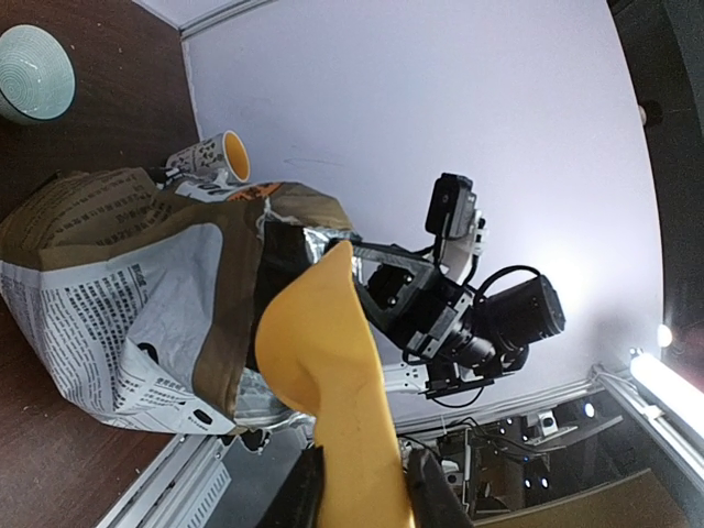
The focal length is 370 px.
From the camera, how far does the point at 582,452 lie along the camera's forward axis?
131.42 inches

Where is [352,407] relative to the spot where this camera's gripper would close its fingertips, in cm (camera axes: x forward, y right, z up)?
(0.7, -0.4, 1.5)

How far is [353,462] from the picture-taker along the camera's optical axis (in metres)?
0.083

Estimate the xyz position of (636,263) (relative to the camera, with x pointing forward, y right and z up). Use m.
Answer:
(0.683, 0.622, 0.025)

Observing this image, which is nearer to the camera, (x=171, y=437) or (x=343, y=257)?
(x=343, y=257)

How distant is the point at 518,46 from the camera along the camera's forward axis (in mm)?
622

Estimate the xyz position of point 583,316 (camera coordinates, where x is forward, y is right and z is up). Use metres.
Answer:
(0.722, 0.493, -0.093)

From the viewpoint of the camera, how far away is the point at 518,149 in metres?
0.669

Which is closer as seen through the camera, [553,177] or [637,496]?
[553,177]

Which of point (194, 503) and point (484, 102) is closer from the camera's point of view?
point (194, 503)

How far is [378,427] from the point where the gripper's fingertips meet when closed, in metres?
0.013

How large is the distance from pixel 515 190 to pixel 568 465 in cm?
412.0

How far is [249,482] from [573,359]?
725mm

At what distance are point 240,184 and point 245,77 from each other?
319 millimetres

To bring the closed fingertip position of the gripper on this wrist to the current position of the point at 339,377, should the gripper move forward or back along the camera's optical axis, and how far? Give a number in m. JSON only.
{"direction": "forward", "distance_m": 0.018}

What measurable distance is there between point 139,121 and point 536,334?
0.603m

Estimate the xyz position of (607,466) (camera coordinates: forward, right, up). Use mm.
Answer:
(3056, 2681, -2099)

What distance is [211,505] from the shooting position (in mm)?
430

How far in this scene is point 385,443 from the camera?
3.47 inches

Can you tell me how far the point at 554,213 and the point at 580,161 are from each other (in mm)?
129

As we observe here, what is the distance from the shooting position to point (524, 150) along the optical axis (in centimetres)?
66.9

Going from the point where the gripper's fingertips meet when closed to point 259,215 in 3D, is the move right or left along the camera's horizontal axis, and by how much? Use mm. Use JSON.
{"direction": "left", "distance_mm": 54}

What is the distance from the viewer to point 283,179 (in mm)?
729

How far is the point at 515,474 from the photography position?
3560 millimetres

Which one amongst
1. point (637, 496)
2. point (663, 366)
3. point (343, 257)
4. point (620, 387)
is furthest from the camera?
point (637, 496)

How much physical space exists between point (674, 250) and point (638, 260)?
2.109 metres

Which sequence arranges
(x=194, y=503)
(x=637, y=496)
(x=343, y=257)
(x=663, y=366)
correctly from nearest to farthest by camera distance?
(x=343, y=257), (x=194, y=503), (x=663, y=366), (x=637, y=496)
